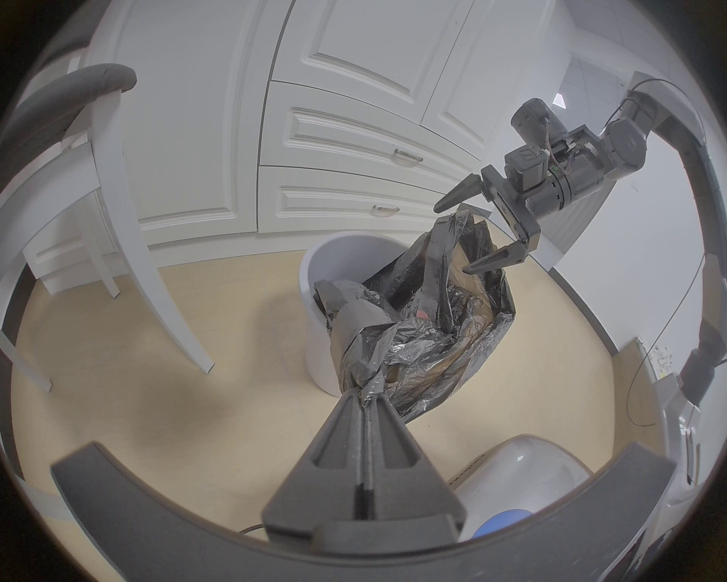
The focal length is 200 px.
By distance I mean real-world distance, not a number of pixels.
The distance separating pixel column 356, row 241 and pixel column 423, row 202 is roughly 0.507 m.
Weighing pixel column 210, row 406 against pixel column 351, row 378 for camera distance, the nearer is pixel column 351, row 378.
When pixel column 454, row 432 and pixel column 489, row 181 are compared by distance to the camera, the closer is pixel column 489, row 181.
The actual distance between pixel column 351, row 378 and pixel column 390, row 271 is close to 0.227 m.
From where the picture was taken, pixel column 423, row 202 is about 0.683 m away.
Pixel column 356, row 241 has a depth from the camera of 0.312 m.
From the look of it, pixel column 390, row 271 is 0.301 m from the camera.
